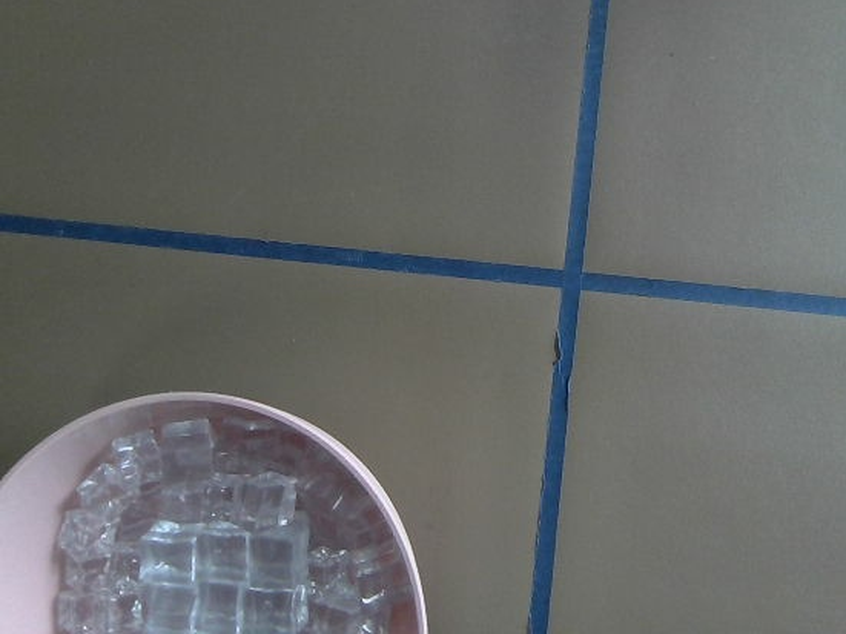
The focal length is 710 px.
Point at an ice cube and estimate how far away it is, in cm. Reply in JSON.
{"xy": [223, 542], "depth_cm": 32.9}
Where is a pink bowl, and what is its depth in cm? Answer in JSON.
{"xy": [39, 484], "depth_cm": 31.3}
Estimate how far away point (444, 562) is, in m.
0.381
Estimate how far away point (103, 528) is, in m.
0.340
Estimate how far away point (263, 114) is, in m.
0.407
